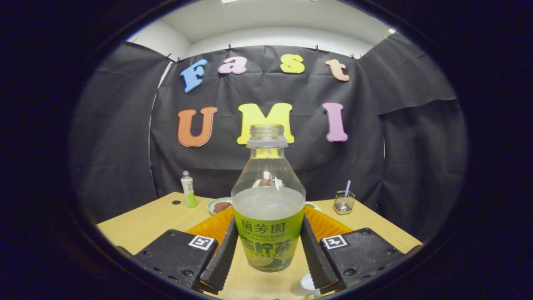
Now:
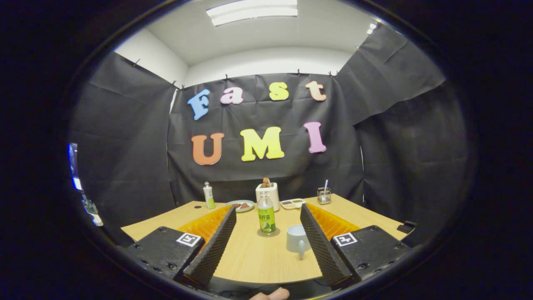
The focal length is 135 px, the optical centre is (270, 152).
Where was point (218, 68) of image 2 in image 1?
[223, 43]
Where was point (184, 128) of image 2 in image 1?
[172, 103]
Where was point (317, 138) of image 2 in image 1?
[337, 124]
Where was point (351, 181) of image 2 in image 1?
[369, 181]
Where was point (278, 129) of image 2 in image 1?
[288, 106]
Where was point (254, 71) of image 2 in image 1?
[263, 43]
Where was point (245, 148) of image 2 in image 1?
[243, 128]
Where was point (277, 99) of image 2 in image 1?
[289, 71]
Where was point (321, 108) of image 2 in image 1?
[343, 89]
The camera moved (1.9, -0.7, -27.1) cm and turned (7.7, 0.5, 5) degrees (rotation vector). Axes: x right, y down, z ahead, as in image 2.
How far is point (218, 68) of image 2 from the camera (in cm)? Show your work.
Same point in image 1: (223, 43)
Lens distortion: too large to triangulate
Depth ≈ 128.3 cm
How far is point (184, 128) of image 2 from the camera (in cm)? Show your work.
Same point in image 1: (172, 103)
Lens distortion: too large to triangulate
Depth ≈ 107.0 cm
